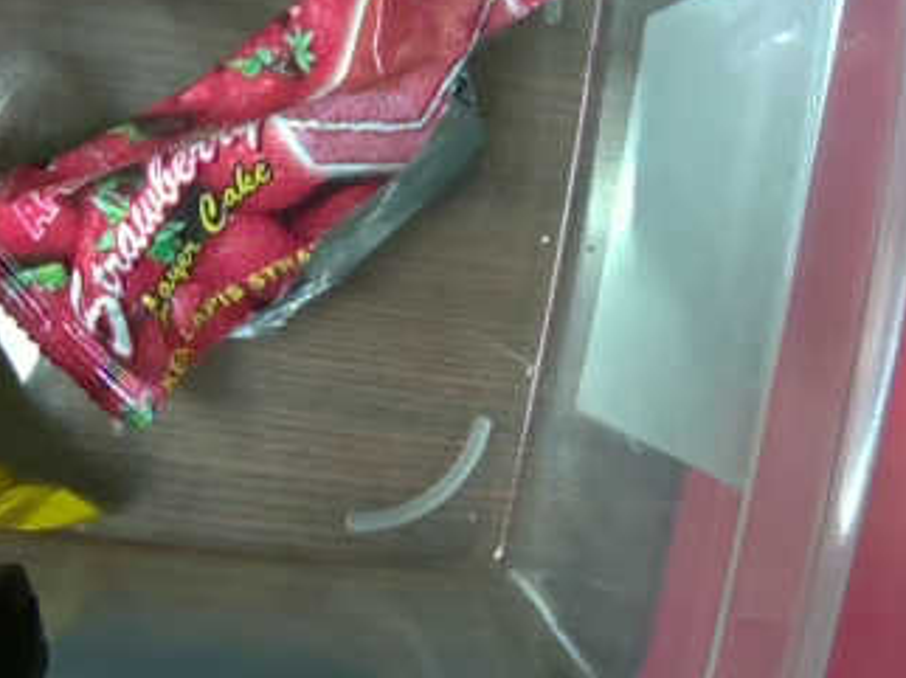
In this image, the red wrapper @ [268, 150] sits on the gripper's left.
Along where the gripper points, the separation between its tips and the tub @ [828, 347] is 33 mm.
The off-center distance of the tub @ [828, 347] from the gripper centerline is 45 mm to the right.
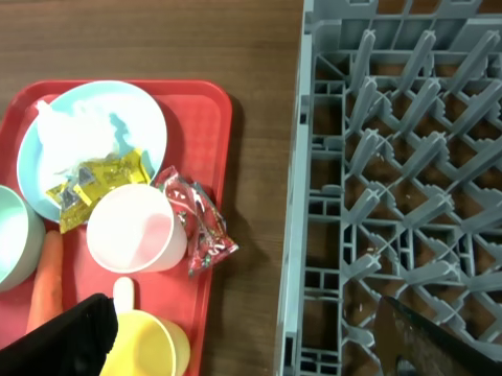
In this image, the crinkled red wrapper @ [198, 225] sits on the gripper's left.
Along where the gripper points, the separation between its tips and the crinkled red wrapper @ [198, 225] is 209 mm.
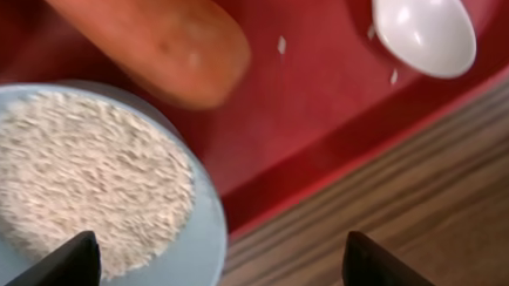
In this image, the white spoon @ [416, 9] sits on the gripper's right.
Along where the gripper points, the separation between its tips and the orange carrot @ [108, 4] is 54 mm.
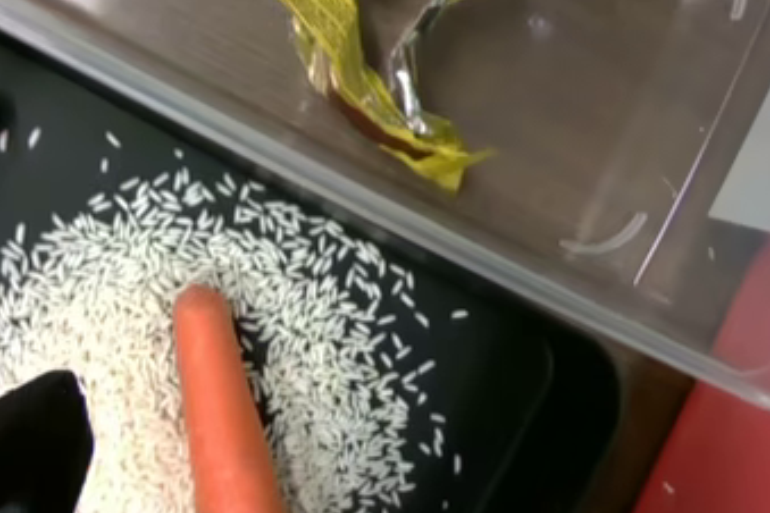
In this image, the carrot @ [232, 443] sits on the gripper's left.
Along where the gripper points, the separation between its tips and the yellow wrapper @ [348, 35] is 147 mm.
